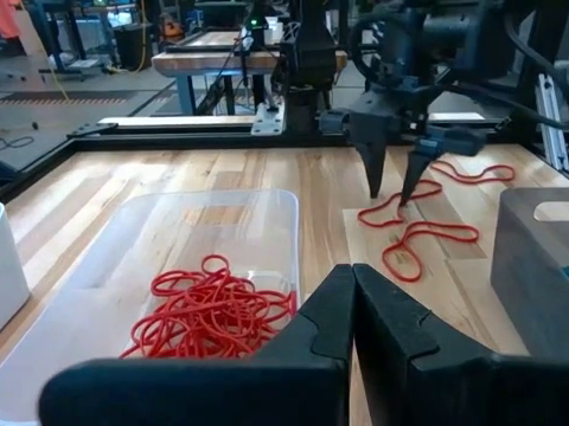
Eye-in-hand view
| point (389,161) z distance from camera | 55.8 centimetres |
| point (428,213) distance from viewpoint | 42.9 centimetres |
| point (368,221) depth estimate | 42.1 centimetres |
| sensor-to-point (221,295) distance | 29.4 centimetres |
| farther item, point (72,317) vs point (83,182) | Point (83,182) |
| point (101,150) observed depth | 64.7 centimetres |
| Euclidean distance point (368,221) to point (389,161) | 17.4 centimetres |
